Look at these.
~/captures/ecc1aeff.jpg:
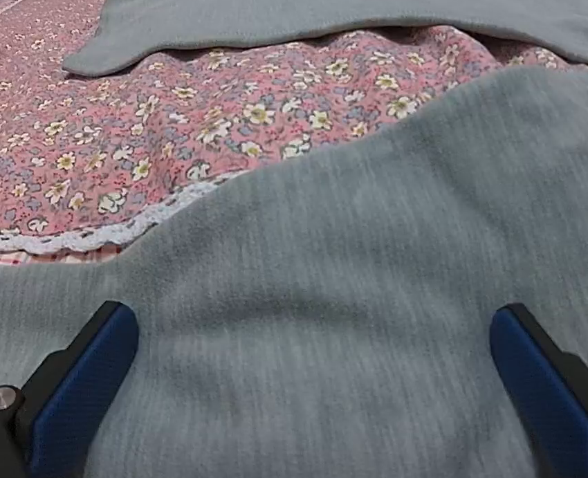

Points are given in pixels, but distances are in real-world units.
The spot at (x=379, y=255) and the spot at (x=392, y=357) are 1.2 inches apart.
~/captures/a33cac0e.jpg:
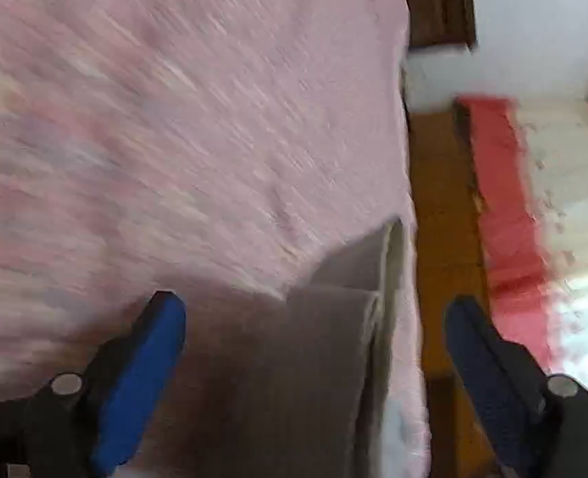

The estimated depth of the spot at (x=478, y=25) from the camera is 77.2 inches.
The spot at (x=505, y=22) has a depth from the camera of 75.4 inches.
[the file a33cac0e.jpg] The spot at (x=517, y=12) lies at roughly 72.6 inches from the camera.
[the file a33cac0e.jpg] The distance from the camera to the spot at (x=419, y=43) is 79.5 inches.
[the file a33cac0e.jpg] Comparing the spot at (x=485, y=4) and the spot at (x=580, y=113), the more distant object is the spot at (x=580, y=113).
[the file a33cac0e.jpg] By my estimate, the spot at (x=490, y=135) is 94.3 inches from the camera.
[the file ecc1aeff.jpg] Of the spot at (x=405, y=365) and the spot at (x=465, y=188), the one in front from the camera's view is the spot at (x=405, y=365).
